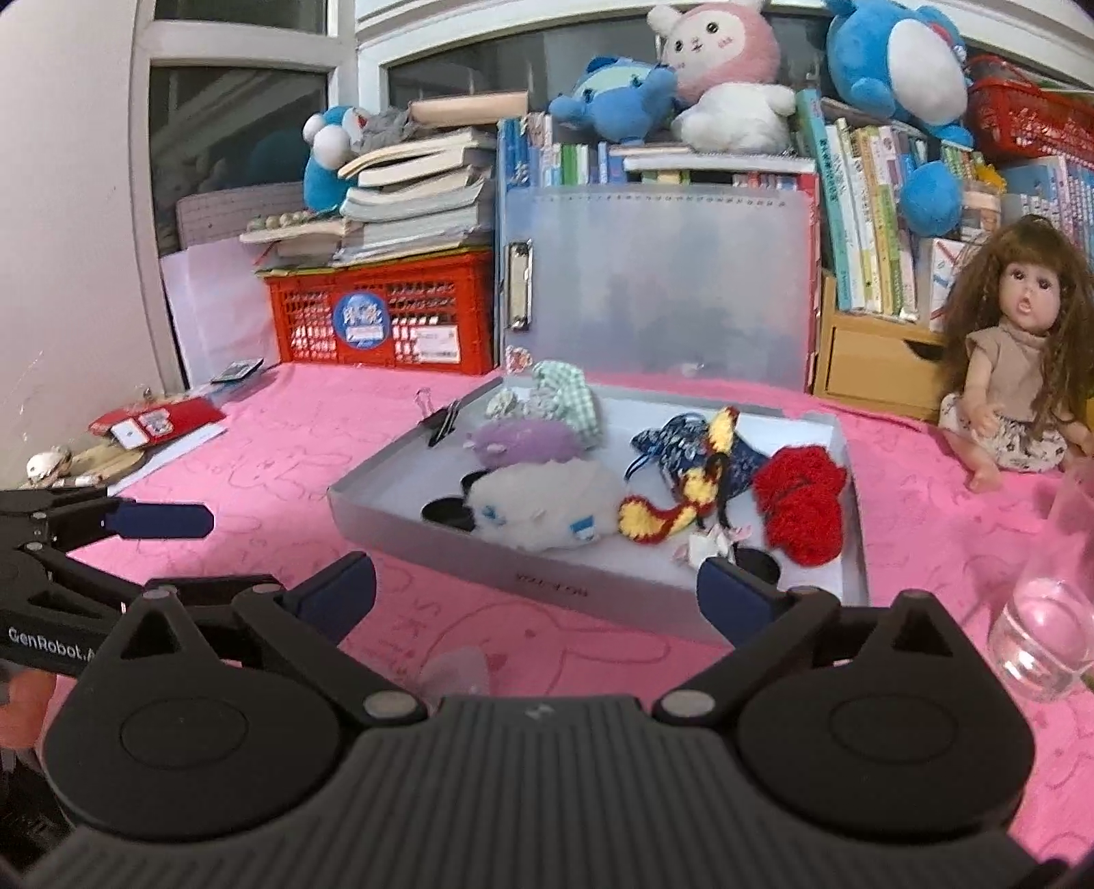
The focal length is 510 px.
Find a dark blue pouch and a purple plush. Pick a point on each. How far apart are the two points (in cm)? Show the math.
Dark blue pouch: pixel (674, 438), depth ≈ 33.8 cm
Purple plush: pixel (523, 442), depth ≈ 31.9 cm
Gap across the image ≈ 10.1 cm
Depth gap = 33.8 - 31.9 = 1.9 cm
Distance = √(gap across the image² + depth gap²) = √(10.1² + 1.9²) = 10.3 cm
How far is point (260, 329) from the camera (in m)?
0.69
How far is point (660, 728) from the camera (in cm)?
5.1
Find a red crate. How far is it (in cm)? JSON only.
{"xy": [383, 314], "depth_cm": 62.1}
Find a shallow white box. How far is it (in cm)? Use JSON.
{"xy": [547, 582], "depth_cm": 23.4}
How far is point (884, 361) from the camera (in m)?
0.43
